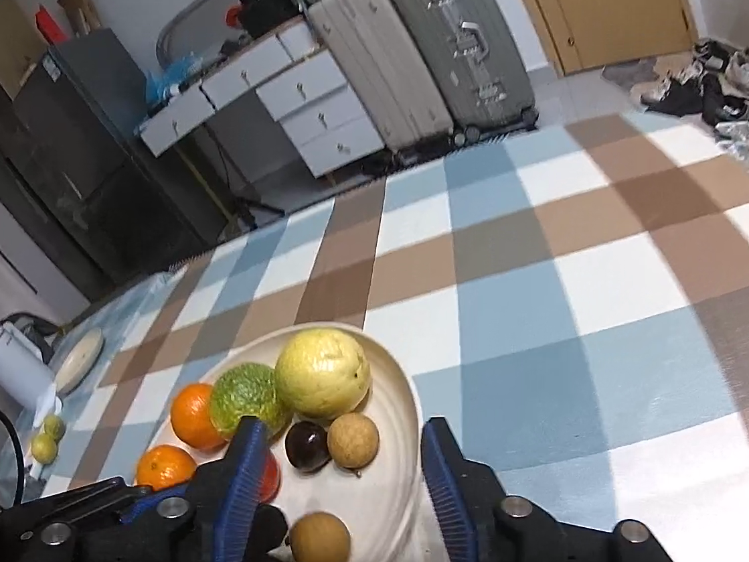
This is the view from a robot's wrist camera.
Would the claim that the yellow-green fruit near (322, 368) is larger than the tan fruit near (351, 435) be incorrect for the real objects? no
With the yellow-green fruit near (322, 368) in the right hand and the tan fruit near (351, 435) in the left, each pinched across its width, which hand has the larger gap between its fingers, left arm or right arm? right arm
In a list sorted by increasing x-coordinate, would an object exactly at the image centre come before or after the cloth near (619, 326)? before
